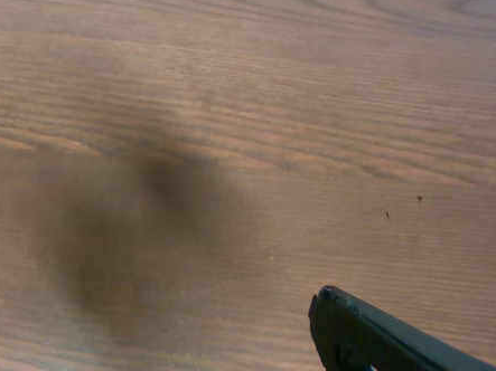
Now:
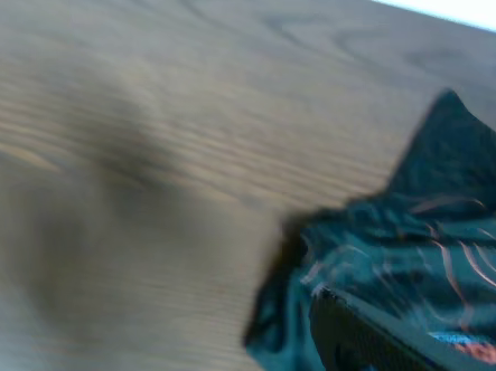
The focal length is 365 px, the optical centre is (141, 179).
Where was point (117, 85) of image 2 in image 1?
[145, 70]
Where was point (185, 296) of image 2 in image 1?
[233, 262]
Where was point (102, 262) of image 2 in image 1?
[149, 235]
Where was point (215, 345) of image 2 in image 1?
[268, 306]
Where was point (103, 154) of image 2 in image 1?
[139, 136]
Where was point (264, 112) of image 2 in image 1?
[295, 78]
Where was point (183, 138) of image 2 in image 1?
[215, 112]
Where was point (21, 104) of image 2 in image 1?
[58, 98]
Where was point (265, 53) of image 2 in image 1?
[290, 20]
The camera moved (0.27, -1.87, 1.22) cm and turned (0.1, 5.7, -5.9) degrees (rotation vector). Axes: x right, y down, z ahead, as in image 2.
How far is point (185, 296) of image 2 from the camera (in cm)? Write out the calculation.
In image 1: (233, 262)
Lens distortion: small
With the camera's turn undone = (233, 262) rotated by (-0.1, -5.7, 5.9) degrees = (186, 268)
Disparity in y = 268 - 296 = -28 px
Pixels from centre = 268 - 179 = 89 px
Depth = (focal length * move down - pixels from centre * move ahead) / disparity = (365 * (-1.87) - 89 * 1.22) / (-28) = (-682.55 - 108.58) / (-28) = -791.13 / (-28) = 28.3 cm
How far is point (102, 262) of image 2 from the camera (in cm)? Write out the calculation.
In image 1: (149, 235)
Lens distortion: small
With the camera's turn undone = (149, 235) rotated by (-0.1, -5.7, 5.9) degrees = (107, 235)
Disparity in y = 235 - 262 = -27 px
Pixels from centre = 235 - 179 = 56 px
Depth = (focal length * move down - pixels from centre * move ahead) / disparity = (365 * (-1.87) - 56 * 1.22) / (-27) = (-682.55 - 68.32) / (-27) = -750.87 / (-27) = 27.8 cm
